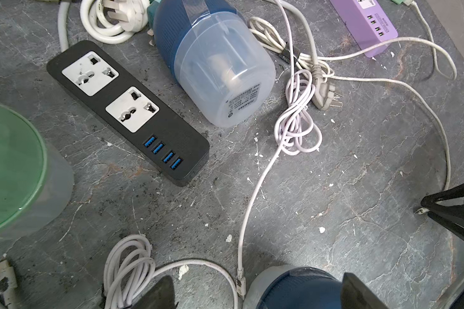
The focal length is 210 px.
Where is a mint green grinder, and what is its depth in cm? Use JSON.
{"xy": [14, 173], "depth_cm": 12.6}
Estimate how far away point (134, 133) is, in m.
0.196
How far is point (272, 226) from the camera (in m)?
0.239
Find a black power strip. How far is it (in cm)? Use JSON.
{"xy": [85, 70], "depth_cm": 19.8}
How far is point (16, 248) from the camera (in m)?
0.177
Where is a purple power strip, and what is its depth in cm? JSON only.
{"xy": [365, 18], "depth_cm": 32.8}
